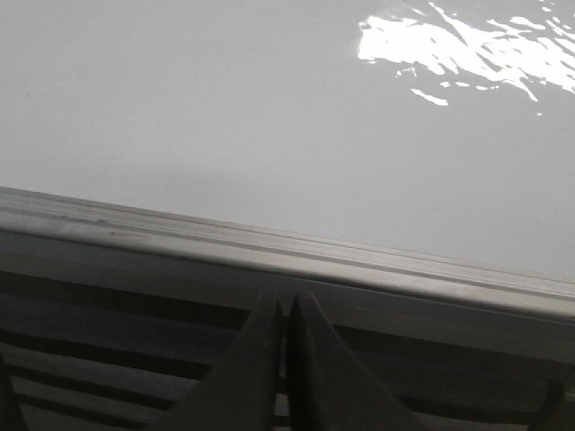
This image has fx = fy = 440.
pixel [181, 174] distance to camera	216 mm
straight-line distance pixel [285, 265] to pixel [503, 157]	119 mm
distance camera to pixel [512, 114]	222 mm
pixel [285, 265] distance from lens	207 mm
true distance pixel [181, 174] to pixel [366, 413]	169 mm
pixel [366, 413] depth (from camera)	65 mm
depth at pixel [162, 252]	205 mm
